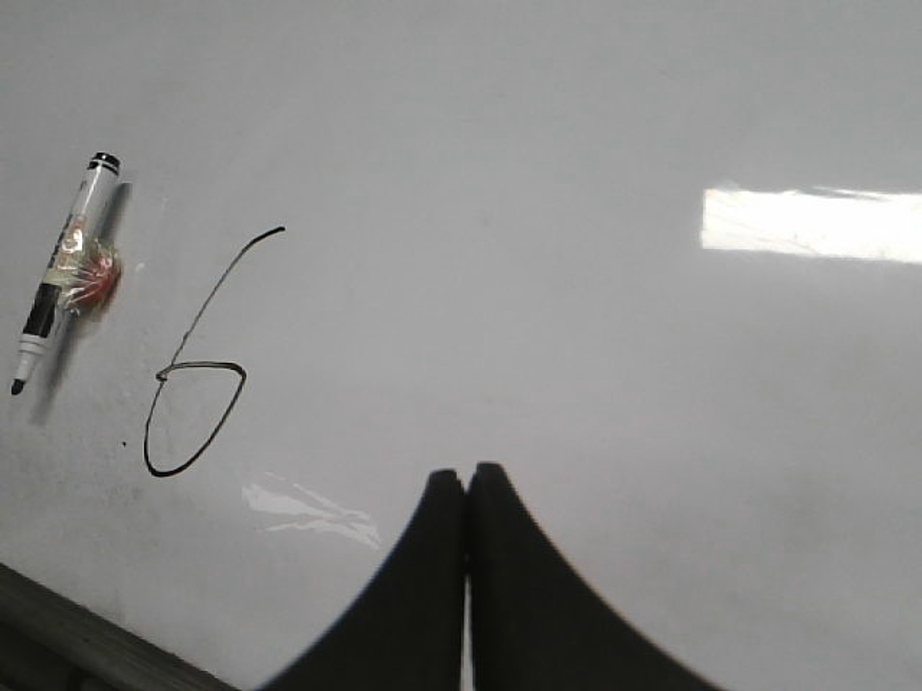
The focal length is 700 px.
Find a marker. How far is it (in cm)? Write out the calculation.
Pixel: (97, 186)
Opposite edges: (14, 393), (110, 154)
Size in pixels = sqrt((110 - 14)^2 + (393 - 154)^2) = 258 px
Physical size: about 14.0 cm
Depth = focal length * physical size / size in pixels = 700 * 14.0 / 258 = 38.0 cm
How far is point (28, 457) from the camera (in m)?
0.378
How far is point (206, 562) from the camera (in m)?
0.305
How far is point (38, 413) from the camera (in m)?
0.386
